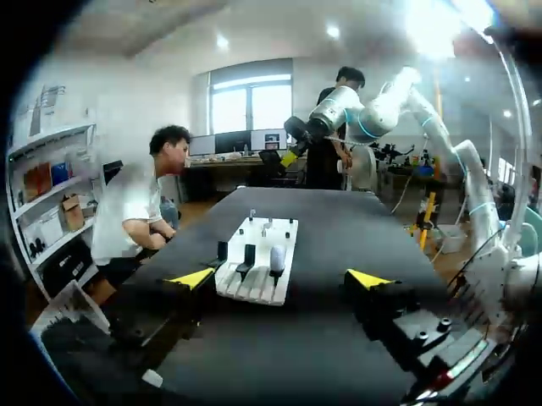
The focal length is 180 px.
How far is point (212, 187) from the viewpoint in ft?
10.70

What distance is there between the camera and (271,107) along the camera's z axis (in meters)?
2.71

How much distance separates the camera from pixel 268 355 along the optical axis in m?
0.17

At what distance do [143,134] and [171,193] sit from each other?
3.585 ft

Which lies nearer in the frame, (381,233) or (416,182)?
(381,233)

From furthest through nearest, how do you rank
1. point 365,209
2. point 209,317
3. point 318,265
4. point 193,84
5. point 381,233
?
point 193,84 → point 365,209 → point 381,233 → point 318,265 → point 209,317

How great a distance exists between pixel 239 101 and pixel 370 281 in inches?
132.77

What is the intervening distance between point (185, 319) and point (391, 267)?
1.242 feet

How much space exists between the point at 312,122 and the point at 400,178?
1.35 m

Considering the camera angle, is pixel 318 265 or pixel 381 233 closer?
pixel 318 265

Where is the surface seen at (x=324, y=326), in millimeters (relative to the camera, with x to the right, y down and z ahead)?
(65, 169, 205)

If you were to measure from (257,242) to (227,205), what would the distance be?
30.3 centimetres

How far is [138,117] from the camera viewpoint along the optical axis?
63.37 inches

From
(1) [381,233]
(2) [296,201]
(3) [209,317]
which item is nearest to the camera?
(3) [209,317]

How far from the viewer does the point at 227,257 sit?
0.35m

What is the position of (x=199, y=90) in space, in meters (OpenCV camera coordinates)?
(-1.519, -2.222, 2.632)

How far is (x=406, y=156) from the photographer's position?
7.032 feet

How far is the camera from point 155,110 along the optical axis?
187.9 centimetres

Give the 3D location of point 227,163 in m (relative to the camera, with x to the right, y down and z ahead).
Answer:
(-0.686, -0.577, 2.262)

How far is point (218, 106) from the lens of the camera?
2829 millimetres

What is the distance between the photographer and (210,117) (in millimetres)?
2893

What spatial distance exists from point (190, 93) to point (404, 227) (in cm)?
364.7

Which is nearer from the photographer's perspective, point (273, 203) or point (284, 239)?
point (284, 239)
